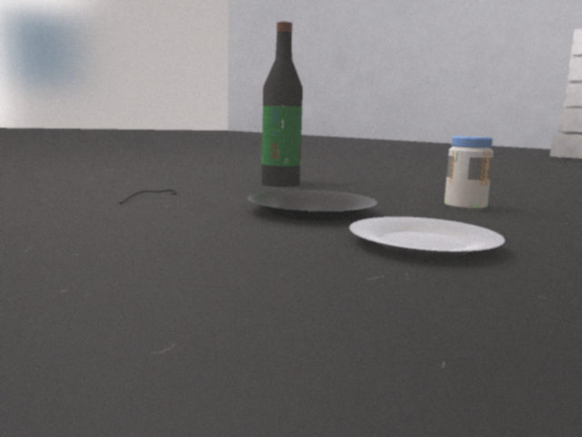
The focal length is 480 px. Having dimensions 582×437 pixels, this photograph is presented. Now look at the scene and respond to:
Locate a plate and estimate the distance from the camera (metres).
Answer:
[426, 236], 0.526 metres

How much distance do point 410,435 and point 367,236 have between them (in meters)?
0.298

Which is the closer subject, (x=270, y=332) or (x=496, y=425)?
(x=496, y=425)

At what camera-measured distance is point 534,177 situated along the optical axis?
1245 mm

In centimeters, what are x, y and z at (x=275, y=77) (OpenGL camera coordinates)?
(-2.8, 25.8, -88.5)

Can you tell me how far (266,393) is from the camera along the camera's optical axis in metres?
0.221

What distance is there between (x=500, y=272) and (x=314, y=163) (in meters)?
1.080

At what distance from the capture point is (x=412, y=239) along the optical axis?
50.7 centimetres

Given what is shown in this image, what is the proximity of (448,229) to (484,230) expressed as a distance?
0.124ft

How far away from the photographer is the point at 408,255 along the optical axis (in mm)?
462

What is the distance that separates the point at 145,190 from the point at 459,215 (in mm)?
497

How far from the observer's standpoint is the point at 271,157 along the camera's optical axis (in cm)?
90.9

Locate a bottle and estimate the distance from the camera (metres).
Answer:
(282,116), 0.890 metres

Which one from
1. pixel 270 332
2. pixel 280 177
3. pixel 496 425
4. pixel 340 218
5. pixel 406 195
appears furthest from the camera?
pixel 280 177

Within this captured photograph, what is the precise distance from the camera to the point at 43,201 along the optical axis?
0.691 metres

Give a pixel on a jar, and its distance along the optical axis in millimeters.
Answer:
(468, 173), 701 millimeters

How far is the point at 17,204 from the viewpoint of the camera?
66.5 cm

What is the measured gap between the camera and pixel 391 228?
54.3 centimetres

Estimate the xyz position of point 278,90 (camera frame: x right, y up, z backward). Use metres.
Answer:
(-0.022, 0.234, -0.881)

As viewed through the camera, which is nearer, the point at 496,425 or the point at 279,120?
the point at 496,425
